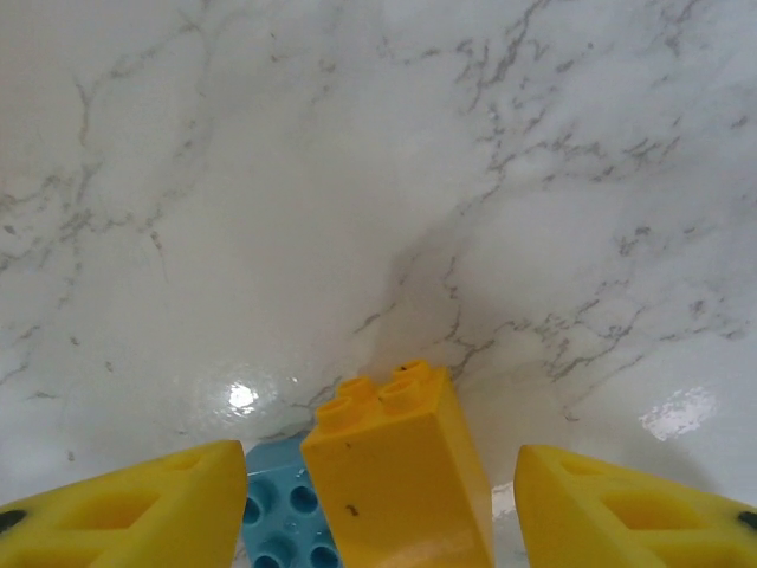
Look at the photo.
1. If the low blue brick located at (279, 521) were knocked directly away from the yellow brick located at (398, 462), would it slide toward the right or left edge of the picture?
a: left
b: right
a
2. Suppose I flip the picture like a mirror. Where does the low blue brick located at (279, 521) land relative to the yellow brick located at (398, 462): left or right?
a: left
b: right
b
